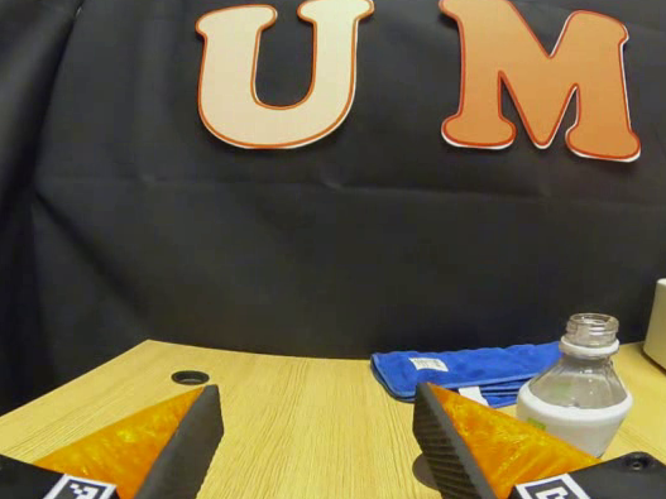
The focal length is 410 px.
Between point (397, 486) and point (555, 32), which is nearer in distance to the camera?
point (397, 486)

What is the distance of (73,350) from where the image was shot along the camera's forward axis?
69.0 cm

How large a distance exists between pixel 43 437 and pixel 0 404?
46.9cm

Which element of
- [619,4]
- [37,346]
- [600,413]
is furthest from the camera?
[37,346]

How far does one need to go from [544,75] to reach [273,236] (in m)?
0.542

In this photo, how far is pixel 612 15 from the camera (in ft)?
1.697

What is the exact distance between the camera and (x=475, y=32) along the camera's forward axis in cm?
54.9

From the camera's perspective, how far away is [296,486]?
31.4cm

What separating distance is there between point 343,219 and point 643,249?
0.541m

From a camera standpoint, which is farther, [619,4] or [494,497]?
[619,4]

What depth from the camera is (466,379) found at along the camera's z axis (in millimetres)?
548

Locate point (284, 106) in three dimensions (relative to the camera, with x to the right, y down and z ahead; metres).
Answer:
(-0.076, -0.260, 0.608)

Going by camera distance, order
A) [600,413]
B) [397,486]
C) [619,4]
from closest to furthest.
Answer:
[600,413]
[397,486]
[619,4]

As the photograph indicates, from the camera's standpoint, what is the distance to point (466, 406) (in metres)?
0.121

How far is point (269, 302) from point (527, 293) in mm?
420

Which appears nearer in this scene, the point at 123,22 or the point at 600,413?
the point at 600,413

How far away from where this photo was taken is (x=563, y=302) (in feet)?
1.968

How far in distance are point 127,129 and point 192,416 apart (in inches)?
27.01

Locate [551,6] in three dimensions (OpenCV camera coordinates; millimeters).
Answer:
(410, -489, 530)

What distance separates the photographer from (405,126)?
58.7 cm

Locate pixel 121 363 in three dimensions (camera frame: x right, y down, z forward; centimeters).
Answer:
(-32.3, 20.7, 54.4)

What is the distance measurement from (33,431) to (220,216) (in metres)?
0.458

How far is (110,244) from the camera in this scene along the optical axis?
2.149 feet
